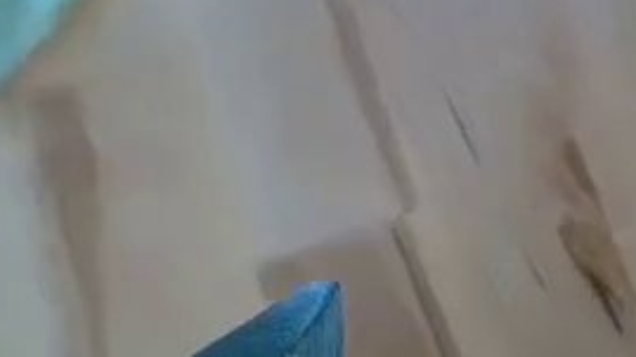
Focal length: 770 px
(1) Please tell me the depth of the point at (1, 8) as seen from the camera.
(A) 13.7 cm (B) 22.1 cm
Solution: (B) 22.1 cm
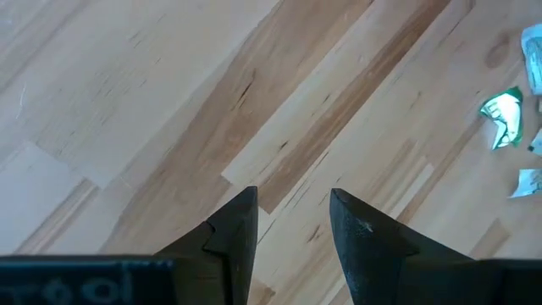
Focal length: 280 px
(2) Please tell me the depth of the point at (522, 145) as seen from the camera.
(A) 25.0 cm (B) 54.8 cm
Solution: (A) 25.0 cm
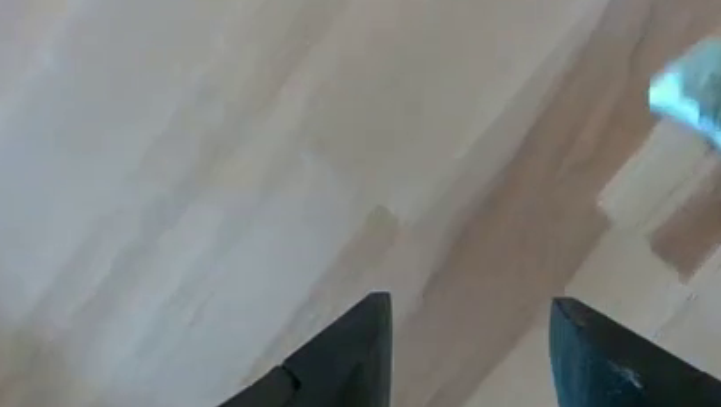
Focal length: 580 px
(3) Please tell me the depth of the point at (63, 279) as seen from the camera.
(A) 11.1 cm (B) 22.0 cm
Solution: (B) 22.0 cm
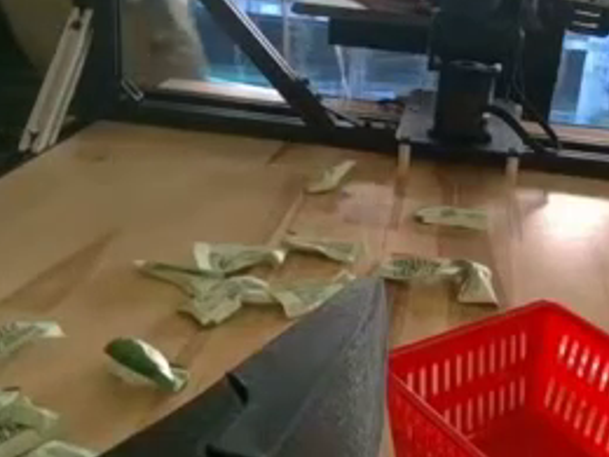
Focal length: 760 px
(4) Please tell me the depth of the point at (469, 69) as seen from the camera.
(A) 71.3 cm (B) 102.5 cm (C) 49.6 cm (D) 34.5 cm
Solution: (A) 71.3 cm
